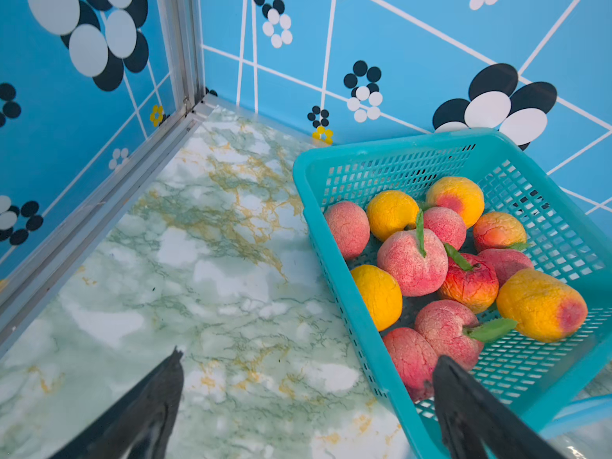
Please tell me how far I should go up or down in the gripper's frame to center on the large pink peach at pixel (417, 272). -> Move the gripper 3.2 inches down.
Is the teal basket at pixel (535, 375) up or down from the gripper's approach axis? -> Move the gripper down.
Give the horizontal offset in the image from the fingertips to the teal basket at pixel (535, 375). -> Looks like 7.6 inches right.
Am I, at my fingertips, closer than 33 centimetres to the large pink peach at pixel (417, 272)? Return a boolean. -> true
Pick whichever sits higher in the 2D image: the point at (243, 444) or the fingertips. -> The fingertips are higher in the 2D image.
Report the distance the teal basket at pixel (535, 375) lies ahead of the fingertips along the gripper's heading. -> 3.1 inches more.
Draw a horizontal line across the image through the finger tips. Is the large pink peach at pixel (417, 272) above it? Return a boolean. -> True.
